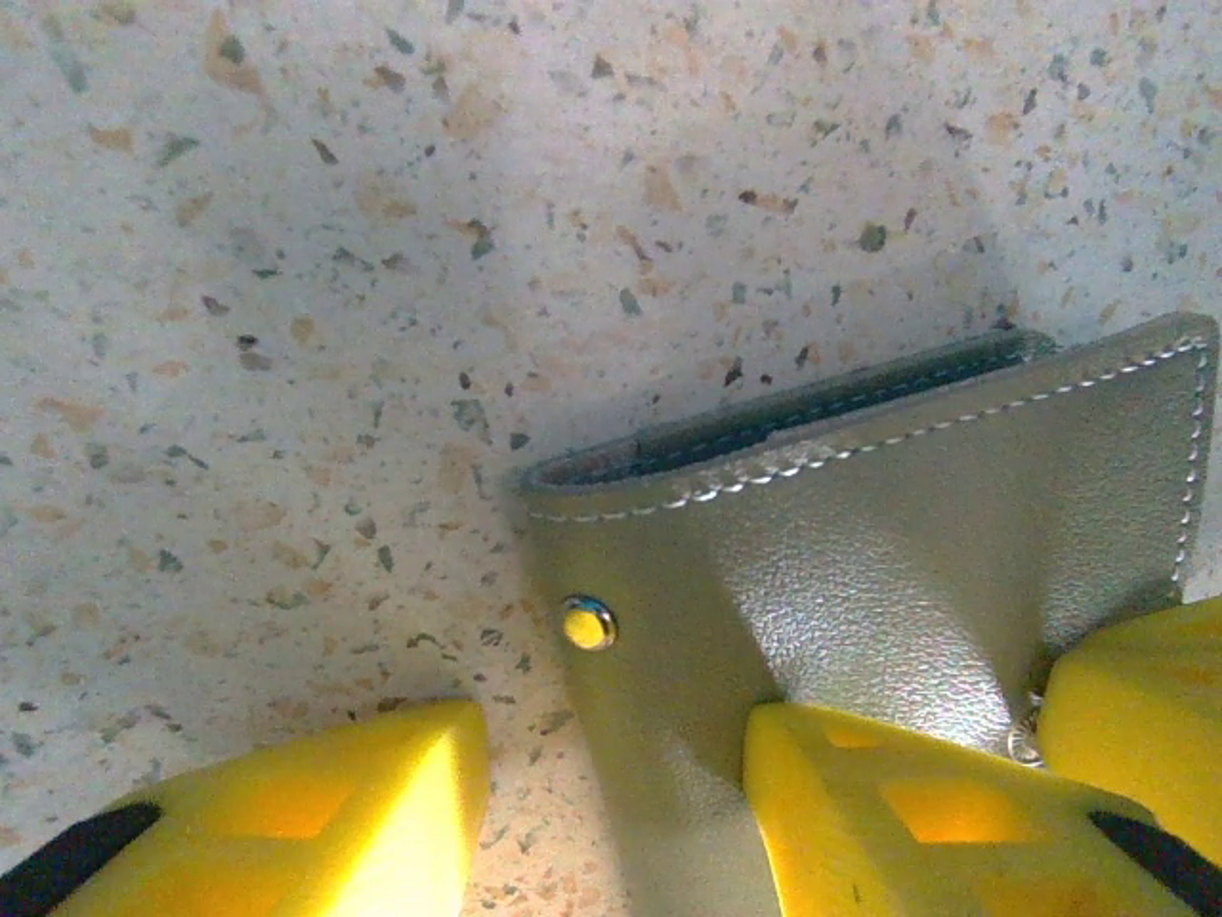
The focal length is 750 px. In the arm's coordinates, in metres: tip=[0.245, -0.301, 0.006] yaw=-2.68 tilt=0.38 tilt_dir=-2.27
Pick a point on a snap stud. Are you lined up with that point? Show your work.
Snap stud: pixel (589, 621)
Where the gripper would land: (621, 730)
Gap right in the image ≈ -0.006 m
Gap up in the image ≈ 0.021 m
Image right, in the arm's axes = (cos(yaw), sin(yaw)) = (cos(-2.68), sin(-2.68)) = (-0.895, -0.445)
Image up, in the arm's axes = (-sin(yaw), cos(yaw)) = (0.445, -0.895)
Move = gap right * image right + gap up * image up = -0.006 * (-0.895, -0.445) + 0.021 * (0.445, -0.895) = (0.015, -0.016) m
Target = tip + move = (0.245, -0.301) + (0.015, -0.016) = (0.260, -0.317) m
Length of the move = sqrt(0.015^2 + (-0.016)^2) = 0.022 m
Lined up (within 0.02 m)? 0.022 >= 0.02, so no
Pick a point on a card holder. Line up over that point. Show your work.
Card holder: pixel (917, 535)
Where the gripper would land: (621, 730)
Gap right in the image ≈ 0.031 m
Gap up in the image ≈ 0.028 m
Image right, in the arm's axes = (cos(yaw), sin(yaw)) = (cos(-2.68), sin(-2.68)) = (-0.895, -0.445)
Image up, in the arm's axes = (-sin(yaw), cos(yaw)) = (0.445, -0.895)
Move = gap right * image right + gap up * image up = 0.031 * (-0.895, -0.445) + 0.028 * (0.445, -0.895) = (-0.015, -0.039) m
Target = tip + move = (0.245, -0.301) + (-0.015, -0.039) = (0.230, -0.340) m
Length of the move = sqrt((-0.015)^2 + (-0.039)^2) = 0.042 m
Lined up already (within 0.02 m)? 0.042 >= 0.02, so no
